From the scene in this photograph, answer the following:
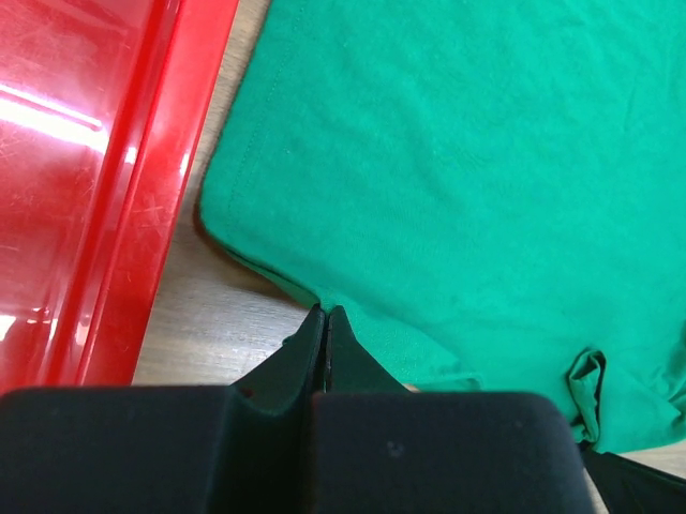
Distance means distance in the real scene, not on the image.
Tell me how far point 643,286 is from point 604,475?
0.591 ft

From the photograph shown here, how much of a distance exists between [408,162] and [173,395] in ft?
0.745

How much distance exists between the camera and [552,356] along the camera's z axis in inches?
13.52

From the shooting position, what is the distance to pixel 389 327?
255 millimetres

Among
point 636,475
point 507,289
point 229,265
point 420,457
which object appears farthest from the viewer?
point 636,475

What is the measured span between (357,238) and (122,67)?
0.440 feet

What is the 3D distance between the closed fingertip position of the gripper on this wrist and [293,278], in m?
0.072

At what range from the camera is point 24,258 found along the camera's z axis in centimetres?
15.7

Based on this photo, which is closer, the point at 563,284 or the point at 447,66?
the point at 447,66

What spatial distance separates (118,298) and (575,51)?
1.096 feet

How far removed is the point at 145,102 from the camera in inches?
6.55

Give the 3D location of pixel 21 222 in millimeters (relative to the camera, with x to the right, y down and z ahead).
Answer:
(-121, -15, 155)

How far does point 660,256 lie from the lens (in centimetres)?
41.1

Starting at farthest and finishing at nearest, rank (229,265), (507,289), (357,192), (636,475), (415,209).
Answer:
(636,475)
(507,289)
(415,209)
(357,192)
(229,265)

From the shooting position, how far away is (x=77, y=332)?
161mm

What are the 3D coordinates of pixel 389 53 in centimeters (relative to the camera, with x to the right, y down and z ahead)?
(2.4, -11.3, 22.6)

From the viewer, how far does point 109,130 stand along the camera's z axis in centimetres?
16.4

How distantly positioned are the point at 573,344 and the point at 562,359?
0.019 metres

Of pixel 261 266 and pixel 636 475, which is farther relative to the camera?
pixel 636 475

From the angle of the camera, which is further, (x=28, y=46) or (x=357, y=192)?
(x=357, y=192)

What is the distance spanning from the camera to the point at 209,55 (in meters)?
0.158

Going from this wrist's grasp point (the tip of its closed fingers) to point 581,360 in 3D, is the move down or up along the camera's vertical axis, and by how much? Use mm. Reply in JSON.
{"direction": "down", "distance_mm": 67}

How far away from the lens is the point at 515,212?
0.296m

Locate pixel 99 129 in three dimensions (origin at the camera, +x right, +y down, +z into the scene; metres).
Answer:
(-0.097, -0.052, 0.163)

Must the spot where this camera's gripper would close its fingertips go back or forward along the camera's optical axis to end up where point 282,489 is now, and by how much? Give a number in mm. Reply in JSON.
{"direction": "back", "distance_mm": 89}

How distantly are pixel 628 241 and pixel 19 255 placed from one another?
1.441ft

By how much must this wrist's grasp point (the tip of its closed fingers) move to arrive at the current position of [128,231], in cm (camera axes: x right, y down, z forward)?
(-7.2, -3.0, 0.1)
